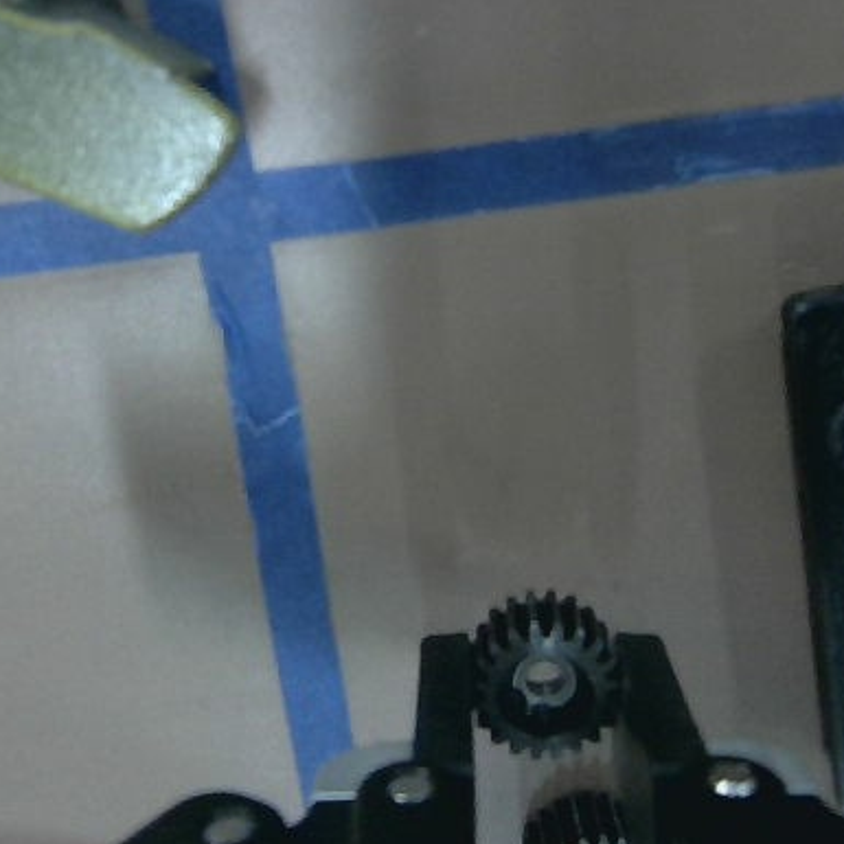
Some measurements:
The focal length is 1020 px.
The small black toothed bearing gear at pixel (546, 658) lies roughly 2cm from the fingertips.
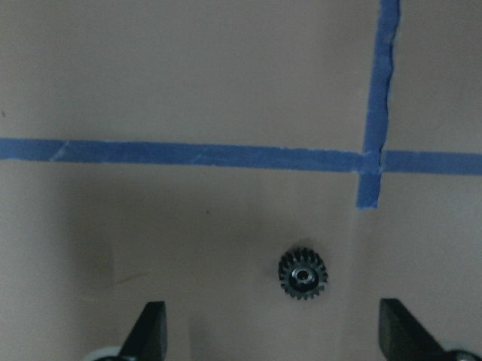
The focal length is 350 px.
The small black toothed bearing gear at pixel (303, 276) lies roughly 2cm from the fingertips.
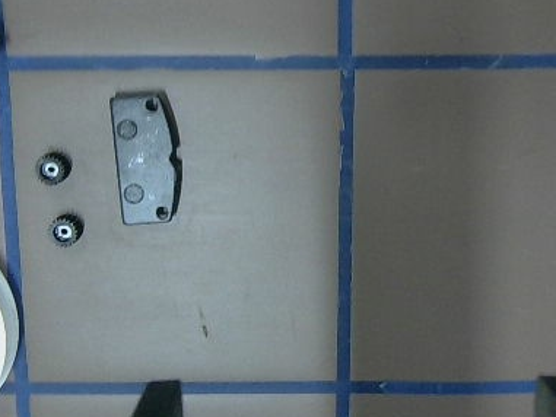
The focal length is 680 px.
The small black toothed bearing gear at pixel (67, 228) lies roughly 36cm from the fingertips.
